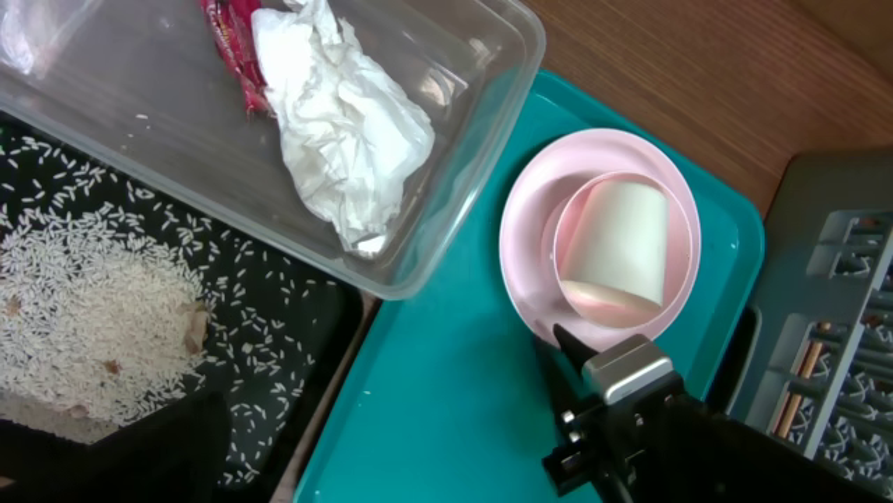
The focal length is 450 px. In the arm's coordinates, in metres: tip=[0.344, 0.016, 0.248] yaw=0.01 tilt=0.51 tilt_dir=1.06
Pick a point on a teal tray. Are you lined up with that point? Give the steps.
Teal tray: pixel (438, 433)
Where the gripper would land: (356, 290)
Offset right in the picture ≈ 0.066 m
Offset up in the picture ≈ -0.116 m
Picture right, in the arm's axes = (cos(yaw), sin(yaw)) = (cos(0.01), sin(0.01)) = (1.000, 0.010)
Picture up, in the arm's axes = (-sin(yaw), cos(yaw)) = (-0.010, 1.000)
Move = offset right * picture right + offset up * picture up = 0.066 * (1.000, 0.010) + (-0.116) * (-0.010, 1.000) = (0.067, -0.115) m
Goal = tip + move = (0.344, 0.016) + (0.067, -0.115) = (0.411, -0.099) m
Distance to move = sqrt(0.067^2 + (-0.115)^2) = 0.133 m
Lined up (within 0.02 m)? 0.133 >= 0.02, so no
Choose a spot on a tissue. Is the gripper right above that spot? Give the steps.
Tissue: pixel (355, 130)
Where the gripper would land: (356, 290)
Offset right in the picture ≈ -0.004 m
Offset up in the picture ≈ 0.110 m
Picture right, in the arm's axes = (cos(yaw), sin(yaw)) = (cos(0.01), sin(0.01)) = (1.000, 0.010)
Picture up, in the arm's axes = (-sin(yaw), cos(yaw)) = (-0.010, 1.000)
Move = offset right * picture right + offset up * picture up = -0.004 * (1.000, 0.010) + 0.110 * (-0.010, 1.000) = (-0.005, 0.110) m
Goal = tip + move = (0.344, 0.016) + (-0.005, 0.110) = (0.339, 0.126) m
Distance to move = sqrt((-0.005)^2 + 0.110^2) = 0.110 m
Lined up (within 0.02 m)? 0.110 >= 0.02, so no
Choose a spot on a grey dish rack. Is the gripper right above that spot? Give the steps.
Grey dish rack: pixel (814, 391)
Where the gripper would land: (356, 290)
Offset right in the picture ≈ 0.341 m
Offset up in the picture ≈ -0.075 m
Picture right, in the arm's axes = (cos(yaw), sin(yaw)) = (cos(0.01), sin(0.01)) = (1.000, 0.010)
Picture up, in the arm's axes = (-sin(yaw), cos(yaw)) = (-0.010, 1.000)
Move = offset right * picture right + offset up * picture up = 0.341 * (1.000, 0.010) + (-0.075) * (-0.010, 1.000) = (0.342, -0.072) m
Goal = tip + move = (0.344, 0.016) + (0.342, -0.072) = (0.686, -0.056) m
Distance to move = sqrt(0.342^2 + (-0.072)^2) = 0.349 m
Lined up (within 0.02 m)? 0.349 >= 0.02, so no
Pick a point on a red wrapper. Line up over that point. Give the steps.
Red wrapper: pixel (240, 60)
Where the gripper would land: (356, 290)
Offset right in the picture ≈ -0.075 m
Offset up in the picture ≈ 0.148 m
Picture right, in the arm's axes = (cos(yaw), sin(yaw)) = (cos(0.01), sin(0.01)) = (1.000, 0.010)
Picture up, in the arm's axes = (-sin(yaw), cos(yaw)) = (-0.010, 1.000)
Move = offset right * picture right + offset up * picture up = -0.075 * (1.000, 0.010) + 0.148 * (-0.010, 1.000) = (-0.076, 0.147) m
Goal = tip + move = (0.344, 0.016) + (-0.076, 0.147) = (0.268, 0.163) m
Distance to move = sqrt((-0.076)^2 + 0.147^2) = 0.165 m
Already lined up (within 0.02 m)? 0.165 >= 0.02, so no
